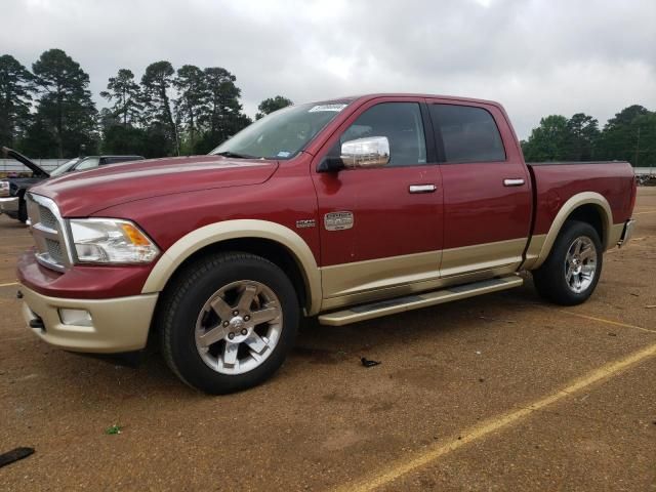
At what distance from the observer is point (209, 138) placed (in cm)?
5553

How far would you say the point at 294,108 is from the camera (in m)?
4.42

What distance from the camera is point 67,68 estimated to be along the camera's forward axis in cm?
7775

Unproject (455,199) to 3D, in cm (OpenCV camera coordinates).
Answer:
(96, -35, 408)

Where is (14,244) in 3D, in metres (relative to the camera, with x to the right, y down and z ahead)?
(-5.60, -0.03, 9.70)

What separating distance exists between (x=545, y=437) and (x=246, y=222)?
6.41 ft

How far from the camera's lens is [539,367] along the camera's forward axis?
11.9 ft

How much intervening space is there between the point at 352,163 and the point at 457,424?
165 centimetres

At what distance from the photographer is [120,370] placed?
364cm

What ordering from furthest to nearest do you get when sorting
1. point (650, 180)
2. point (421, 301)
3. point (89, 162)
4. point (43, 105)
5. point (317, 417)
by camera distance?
point (43, 105) > point (650, 180) > point (89, 162) > point (421, 301) > point (317, 417)

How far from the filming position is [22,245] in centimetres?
954

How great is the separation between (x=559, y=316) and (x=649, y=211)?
13.7 m

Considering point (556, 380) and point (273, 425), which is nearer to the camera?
point (273, 425)

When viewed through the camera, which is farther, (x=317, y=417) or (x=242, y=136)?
(x=242, y=136)

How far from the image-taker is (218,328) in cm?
314

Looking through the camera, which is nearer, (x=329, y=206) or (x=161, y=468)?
(x=161, y=468)

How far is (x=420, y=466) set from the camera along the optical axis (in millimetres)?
2471

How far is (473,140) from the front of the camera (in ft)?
14.6

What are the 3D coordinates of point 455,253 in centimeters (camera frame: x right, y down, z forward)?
(98, 6, 416)

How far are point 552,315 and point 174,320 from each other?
3487 millimetres

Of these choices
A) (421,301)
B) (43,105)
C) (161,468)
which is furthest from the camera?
(43,105)

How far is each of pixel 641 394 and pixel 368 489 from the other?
1901 millimetres

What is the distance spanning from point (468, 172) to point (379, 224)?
40.1 inches
